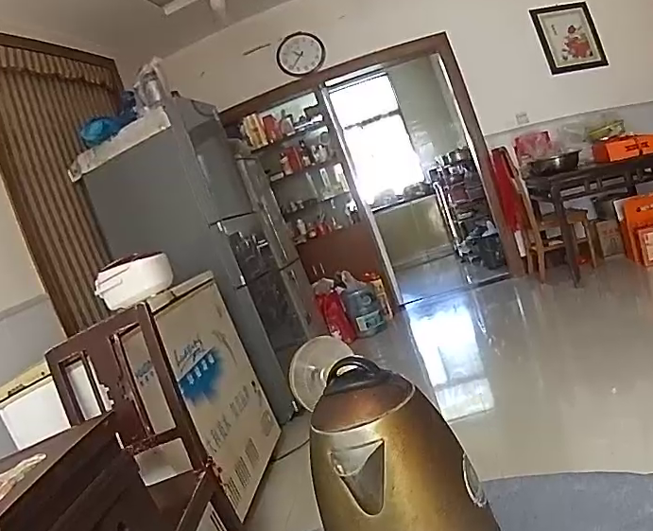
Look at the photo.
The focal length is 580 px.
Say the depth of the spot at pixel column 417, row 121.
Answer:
4.53 m
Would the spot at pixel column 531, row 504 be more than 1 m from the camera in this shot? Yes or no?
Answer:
no
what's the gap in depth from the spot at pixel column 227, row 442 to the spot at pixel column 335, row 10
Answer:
2.18 m
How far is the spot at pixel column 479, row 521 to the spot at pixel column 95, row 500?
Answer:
0.58 m
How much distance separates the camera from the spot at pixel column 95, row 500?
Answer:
0.75 m
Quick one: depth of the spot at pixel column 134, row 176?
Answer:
2.82 m
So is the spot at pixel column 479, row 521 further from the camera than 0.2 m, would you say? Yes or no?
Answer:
yes
